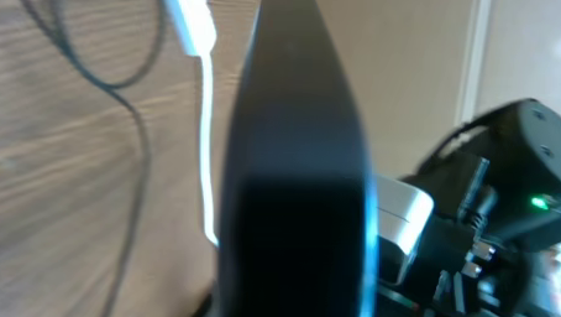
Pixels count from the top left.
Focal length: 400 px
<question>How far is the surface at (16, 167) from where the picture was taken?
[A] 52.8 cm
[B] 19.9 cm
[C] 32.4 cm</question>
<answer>C</answer>
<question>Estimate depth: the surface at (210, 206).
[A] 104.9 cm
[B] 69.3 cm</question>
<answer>B</answer>
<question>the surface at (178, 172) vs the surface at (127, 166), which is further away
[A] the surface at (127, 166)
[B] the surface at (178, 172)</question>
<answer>B</answer>
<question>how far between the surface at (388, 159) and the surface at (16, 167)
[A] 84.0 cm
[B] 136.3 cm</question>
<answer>A</answer>
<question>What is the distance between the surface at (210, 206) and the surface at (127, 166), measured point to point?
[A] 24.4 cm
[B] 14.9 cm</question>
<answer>A</answer>
